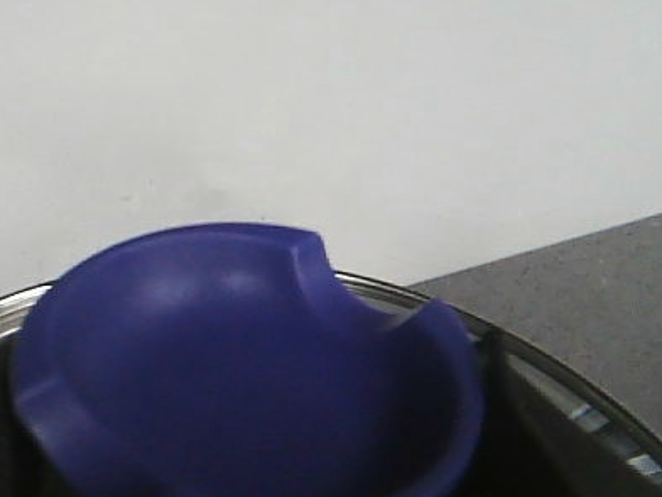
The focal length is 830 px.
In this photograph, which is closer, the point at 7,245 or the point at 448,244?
the point at 7,245

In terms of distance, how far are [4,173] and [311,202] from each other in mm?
173

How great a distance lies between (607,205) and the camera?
60.8 centimetres

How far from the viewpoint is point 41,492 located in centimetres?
11.0

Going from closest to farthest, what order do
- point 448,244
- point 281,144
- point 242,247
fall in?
point 242,247
point 281,144
point 448,244

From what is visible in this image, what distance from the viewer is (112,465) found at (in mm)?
91

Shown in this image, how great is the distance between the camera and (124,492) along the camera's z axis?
0.089 metres

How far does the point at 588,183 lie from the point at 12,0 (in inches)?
15.85

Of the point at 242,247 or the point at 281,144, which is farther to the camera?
the point at 281,144

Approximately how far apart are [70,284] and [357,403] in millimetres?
42

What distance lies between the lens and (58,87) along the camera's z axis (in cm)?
36.4

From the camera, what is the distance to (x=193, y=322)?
0.120m

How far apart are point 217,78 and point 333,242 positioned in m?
0.135

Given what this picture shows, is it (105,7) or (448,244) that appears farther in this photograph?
(448,244)

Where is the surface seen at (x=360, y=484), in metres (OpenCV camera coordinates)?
(0.003, 0.028, 0.103)

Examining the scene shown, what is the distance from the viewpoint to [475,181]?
1.750 ft

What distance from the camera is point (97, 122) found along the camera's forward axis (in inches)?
15.03

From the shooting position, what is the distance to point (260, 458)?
0.105 m

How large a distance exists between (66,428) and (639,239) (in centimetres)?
56.6

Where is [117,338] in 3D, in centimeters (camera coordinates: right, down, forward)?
(-2.9, 1.2, 11.4)

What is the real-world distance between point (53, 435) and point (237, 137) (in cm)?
34.3

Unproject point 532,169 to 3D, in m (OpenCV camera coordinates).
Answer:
(0.130, -0.052, 0.554)

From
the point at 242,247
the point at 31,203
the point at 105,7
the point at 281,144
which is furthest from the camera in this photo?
the point at 281,144
